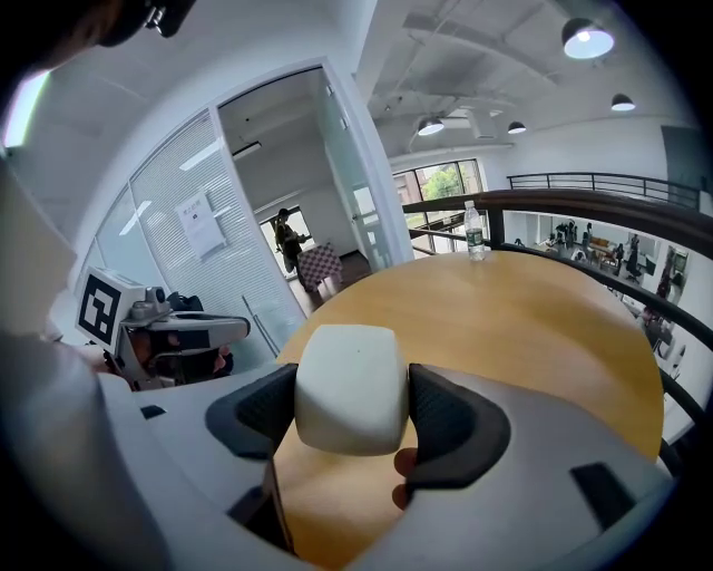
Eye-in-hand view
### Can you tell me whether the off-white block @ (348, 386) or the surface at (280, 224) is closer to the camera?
off-white block @ (348, 386)

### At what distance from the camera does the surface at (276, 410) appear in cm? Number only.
6.3

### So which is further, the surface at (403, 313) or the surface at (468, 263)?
surface at (468, 263)

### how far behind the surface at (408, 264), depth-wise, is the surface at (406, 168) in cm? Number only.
305.1

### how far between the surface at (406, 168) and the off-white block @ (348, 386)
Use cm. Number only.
499.8

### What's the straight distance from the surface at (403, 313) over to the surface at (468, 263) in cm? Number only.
35.6

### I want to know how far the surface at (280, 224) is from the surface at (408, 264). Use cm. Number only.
277.2

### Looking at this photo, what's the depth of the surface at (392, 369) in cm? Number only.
7.4

